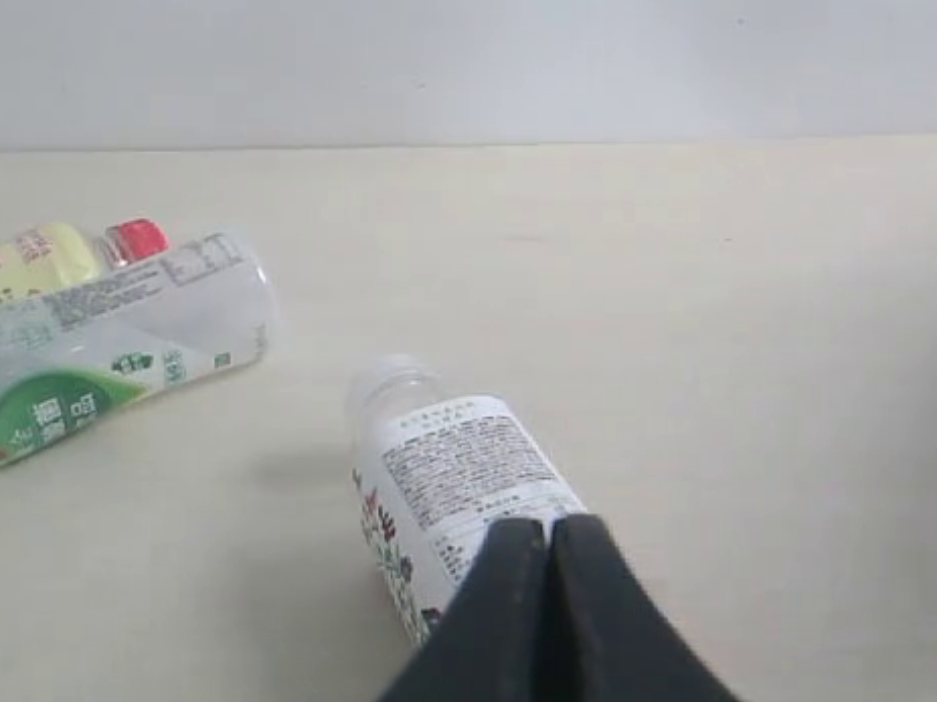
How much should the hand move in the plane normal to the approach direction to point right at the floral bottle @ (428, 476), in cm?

left by 3.4 cm and down by 8.5 cm

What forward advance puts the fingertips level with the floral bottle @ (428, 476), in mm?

approx. 177 mm

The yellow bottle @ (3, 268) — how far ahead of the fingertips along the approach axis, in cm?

approx. 33.4 cm

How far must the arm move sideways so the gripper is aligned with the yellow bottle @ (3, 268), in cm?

left by 23.8 cm

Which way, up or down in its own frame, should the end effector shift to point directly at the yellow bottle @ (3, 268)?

down

